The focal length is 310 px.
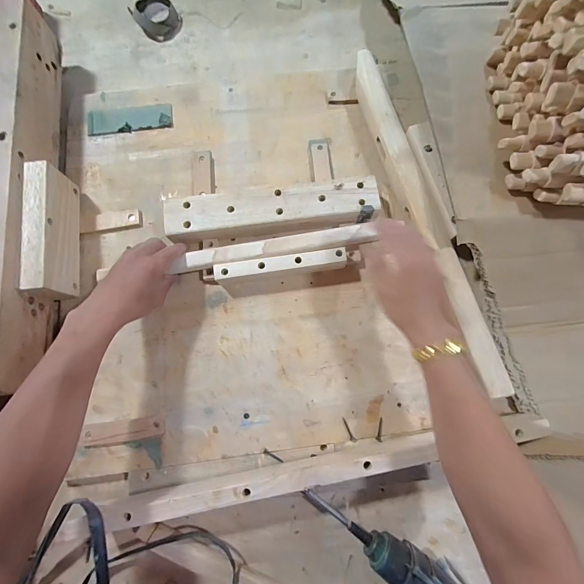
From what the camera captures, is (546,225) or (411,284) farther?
(546,225)

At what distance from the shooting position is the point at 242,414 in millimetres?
415

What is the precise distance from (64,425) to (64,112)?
0.505 meters

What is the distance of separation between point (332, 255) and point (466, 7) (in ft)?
1.672

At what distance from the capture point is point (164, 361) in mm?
433

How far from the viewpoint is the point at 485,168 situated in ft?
1.336

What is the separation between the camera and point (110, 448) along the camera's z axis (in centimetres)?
41.3

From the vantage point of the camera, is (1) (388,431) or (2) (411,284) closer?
(2) (411,284)

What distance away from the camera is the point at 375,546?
14.05 inches

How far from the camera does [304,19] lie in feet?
1.931

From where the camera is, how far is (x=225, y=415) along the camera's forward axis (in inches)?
16.36

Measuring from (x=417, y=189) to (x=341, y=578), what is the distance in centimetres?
52.4

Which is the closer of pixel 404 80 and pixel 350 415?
pixel 350 415

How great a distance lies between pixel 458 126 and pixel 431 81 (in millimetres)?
92

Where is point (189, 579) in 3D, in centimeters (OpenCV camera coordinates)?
(-12.6, 35.8, 38.5)

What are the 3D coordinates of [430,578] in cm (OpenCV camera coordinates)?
(15.8, 32.5, 34.0)

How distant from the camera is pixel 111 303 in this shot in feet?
1.142

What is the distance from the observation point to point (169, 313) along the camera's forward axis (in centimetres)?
44.9

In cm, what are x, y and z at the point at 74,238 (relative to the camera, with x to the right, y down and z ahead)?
(-31.1, -7.7, 45.8)

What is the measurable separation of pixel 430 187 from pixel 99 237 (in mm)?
492

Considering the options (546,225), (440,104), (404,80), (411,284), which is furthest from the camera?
(404,80)

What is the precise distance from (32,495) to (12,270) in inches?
10.26

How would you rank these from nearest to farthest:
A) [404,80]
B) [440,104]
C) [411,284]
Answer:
[411,284] → [440,104] → [404,80]
